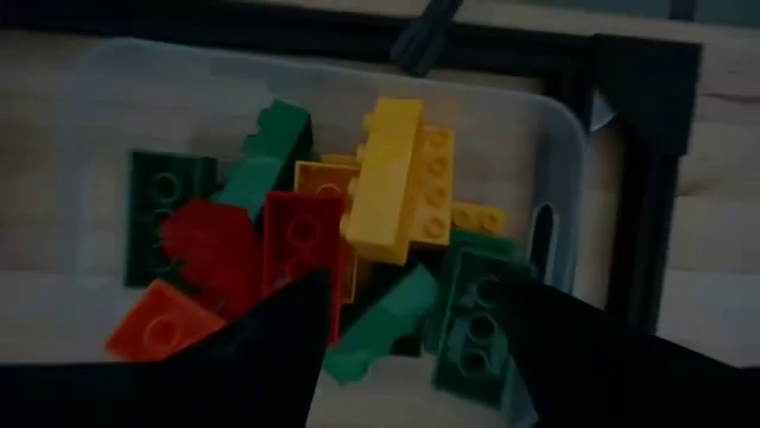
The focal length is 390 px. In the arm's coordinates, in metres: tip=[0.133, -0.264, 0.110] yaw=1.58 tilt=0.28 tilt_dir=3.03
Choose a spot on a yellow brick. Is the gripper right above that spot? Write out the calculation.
Yellow brick: at (431, 227)
Where the gripper would land: (406, 252)
Offset right in the image ≈ 0.014 m
Offset up in the image ≈ 0.007 m
Image right, in the arm's axes = (cos(yaw), sin(yaw)) = (cos(1.58), sin(1.58)) = (-0.009, 1.000)
Image up, in the arm's axes = (-sin(yaw), cos(yaw)) = (-1.000, -0.009)
Move = offset right * image right + offset up * image up = 0.014 * (-0.009, 1.000) + 0.007 * (-1.000, -0.009) = (-0.007, 0.014) m
Target = tip + move = (0.133, -0.264) + (-0.007, 0.014) = (0.126, -0.250) m
Distance to move = sqrt((-0.007)^2 + 0.014^2) = 0.016 m
Lined up (within 0.02 m)? 0.016 < 0.02, so yes
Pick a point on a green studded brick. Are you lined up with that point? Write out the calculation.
Green studded brick: at (172, 177)
Where the gripper would land: (406, 252)
Offset right in the image ≈ -0.103 m
Offset up in the image ≈ 0.030 m
Image right, in the arm's axes = (cos(yaw), sin(yaw)) = (cos(1.58), sin(1.58)) = (-0.009, 1.000)
Image up, in the arm's axes = (-sin(yaw), cos(yaw)) = (-1.000, -0.009)
Move = offset right * image right + offset up * image up = -0.103 * (-0.009, 1.000) + 0.030 * (-1.000, -0.009) = (-0.029, -0.103) m
Target = tip + move = (0.133, -0.264) + (-0.029, -0.103) = (0.104, -0.367) m
Distance to move = sqrt((-0.029)^2 + (-0.103)^2) = 0.107 m
Lined up (within 0.02 m)? 0.107 >= 0.02, so no
